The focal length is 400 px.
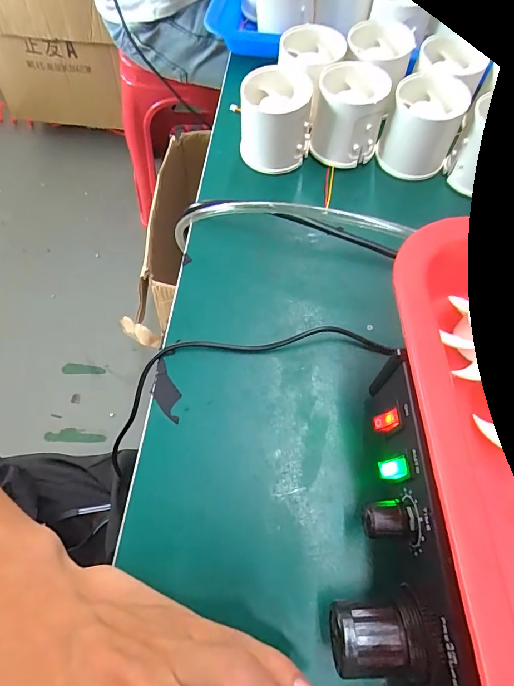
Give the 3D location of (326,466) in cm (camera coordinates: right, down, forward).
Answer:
(3.9, 7.0, 22.8)

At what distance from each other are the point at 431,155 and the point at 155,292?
46.1 cm

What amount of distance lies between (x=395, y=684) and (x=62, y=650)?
147 millimetres

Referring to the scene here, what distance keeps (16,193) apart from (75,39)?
54.6 cm

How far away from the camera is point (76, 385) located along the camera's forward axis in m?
1.018

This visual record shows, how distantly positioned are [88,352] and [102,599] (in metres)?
0.942

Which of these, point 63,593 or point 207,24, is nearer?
point 63,593

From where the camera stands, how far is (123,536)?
21.1cm

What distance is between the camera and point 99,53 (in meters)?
1.101

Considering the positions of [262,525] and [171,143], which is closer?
[262,525]

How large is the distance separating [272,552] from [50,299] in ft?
3.515

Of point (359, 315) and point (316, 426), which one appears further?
point (359, 315)

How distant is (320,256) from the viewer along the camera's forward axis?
0.293m

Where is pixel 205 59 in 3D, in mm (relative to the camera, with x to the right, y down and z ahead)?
(-98, -538, 766)

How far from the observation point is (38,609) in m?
0.172

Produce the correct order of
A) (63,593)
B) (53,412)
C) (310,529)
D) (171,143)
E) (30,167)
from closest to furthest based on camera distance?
1. (63,593)
2. (310,529)
3. (171,143)
4. (53,412)
5. (30,167)

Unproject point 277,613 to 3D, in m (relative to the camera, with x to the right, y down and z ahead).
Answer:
(0.010, 0.133, 0.199)

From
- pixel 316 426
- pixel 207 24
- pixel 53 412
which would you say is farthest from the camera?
pixel 53 412

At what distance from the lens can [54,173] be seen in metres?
1.380

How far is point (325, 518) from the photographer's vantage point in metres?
0.217

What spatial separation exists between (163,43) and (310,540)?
0.887 m

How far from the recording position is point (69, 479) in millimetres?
382

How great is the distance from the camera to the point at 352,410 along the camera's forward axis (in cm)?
24.1
